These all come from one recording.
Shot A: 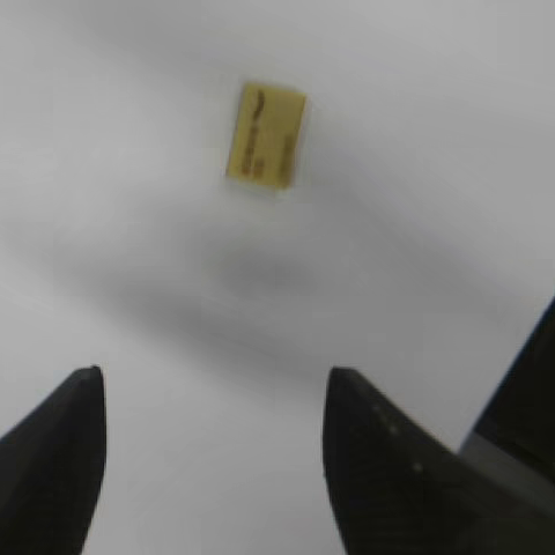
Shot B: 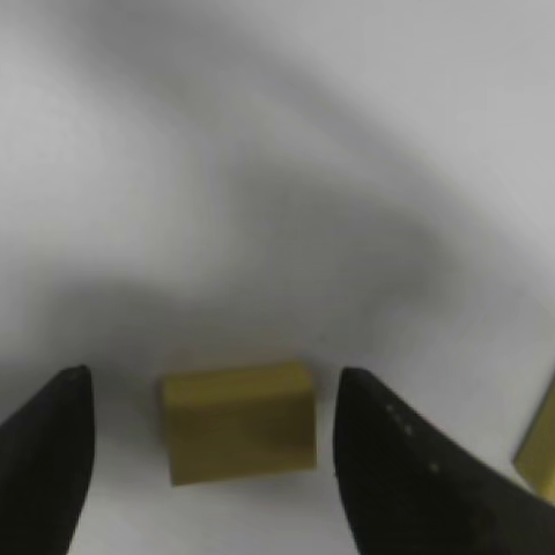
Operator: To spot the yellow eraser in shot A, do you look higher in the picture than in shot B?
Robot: yes
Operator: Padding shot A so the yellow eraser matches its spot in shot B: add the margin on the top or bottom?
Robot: top
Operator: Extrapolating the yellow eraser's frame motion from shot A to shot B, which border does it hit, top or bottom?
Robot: bottom
